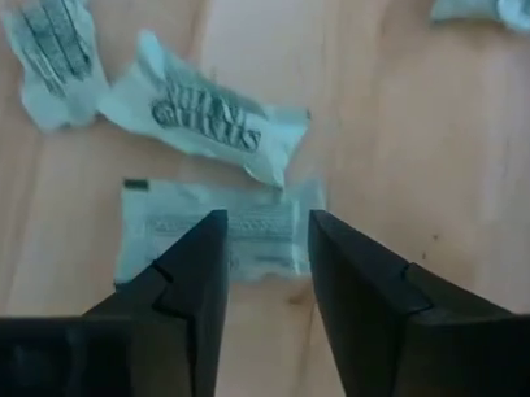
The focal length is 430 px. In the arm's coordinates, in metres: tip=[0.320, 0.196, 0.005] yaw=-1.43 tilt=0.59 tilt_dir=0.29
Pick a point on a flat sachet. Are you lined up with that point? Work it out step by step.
Flat sachet: pixel (264, 236)
Spot straight below the gripper: (280, 234)
Offset right in the image ≈ -0.004 m
Offset up in the image ≈ 0.000 m
Image right, in the arm's axes = (cos(yaw), sin(yaw)) = (cos(-1.43), sin(-1.43)) = (0.140, -0.990)
Image up, in the arm's axes = (-sin(yaw), cos(yaw)) = (0.990, 0.140)
Move = offset right · image right + offset up · image up = -0.004 · (0.140, -0.990) + 0.000 · (0.990, 0.140) = (-0.001, 0.004) m
New position = tip + move = (0.320, 0.196) + (-0.001, 0.004) = (0.319, 0.200) m
Length of the move = √((-0.001)² + 0.004²) = 0.004 m
Lined up (within 0.02 m)? 0.004 < 0.02, so yes
